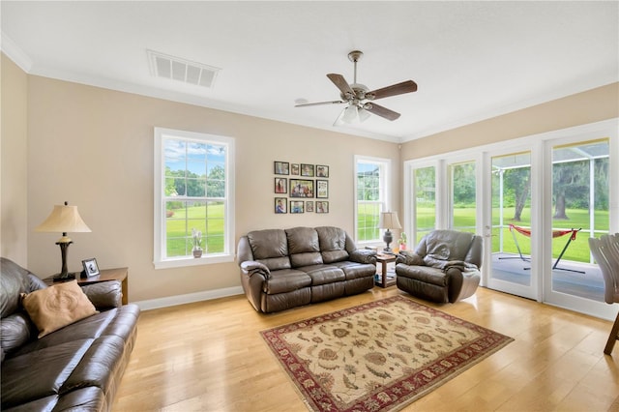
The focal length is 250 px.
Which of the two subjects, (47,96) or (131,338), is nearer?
(131,338)

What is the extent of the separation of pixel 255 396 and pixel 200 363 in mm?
670

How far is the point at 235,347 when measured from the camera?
2.42m

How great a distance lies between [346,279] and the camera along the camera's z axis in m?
3.66

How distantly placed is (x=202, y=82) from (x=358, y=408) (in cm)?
365

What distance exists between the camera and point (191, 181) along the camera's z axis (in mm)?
3693

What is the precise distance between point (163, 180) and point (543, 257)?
5.42m

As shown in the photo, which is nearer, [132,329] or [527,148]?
[132,329]

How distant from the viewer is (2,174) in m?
2.36

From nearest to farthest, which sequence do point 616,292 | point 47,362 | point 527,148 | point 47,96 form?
point 47,362, point 616,292, point 47,96, point 527,148

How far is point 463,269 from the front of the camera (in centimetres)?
340

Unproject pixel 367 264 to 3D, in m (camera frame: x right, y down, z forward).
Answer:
(0.92, 0.94, 4.02)

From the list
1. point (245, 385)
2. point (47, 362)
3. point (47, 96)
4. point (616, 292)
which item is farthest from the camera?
point (47, 96)

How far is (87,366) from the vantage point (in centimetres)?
141

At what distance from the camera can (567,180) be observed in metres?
3.36

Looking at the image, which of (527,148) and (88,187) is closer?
(88,187)

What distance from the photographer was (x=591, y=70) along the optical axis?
9.33 ft

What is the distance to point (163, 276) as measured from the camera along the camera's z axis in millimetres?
3402

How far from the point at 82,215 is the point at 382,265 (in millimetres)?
4179

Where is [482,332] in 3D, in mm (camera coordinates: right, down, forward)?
(1846, 1350, 2678)

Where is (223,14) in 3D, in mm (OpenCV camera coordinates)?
(-690, -1548, 2020)

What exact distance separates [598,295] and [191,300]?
5.27m

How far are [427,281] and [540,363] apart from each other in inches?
57.3
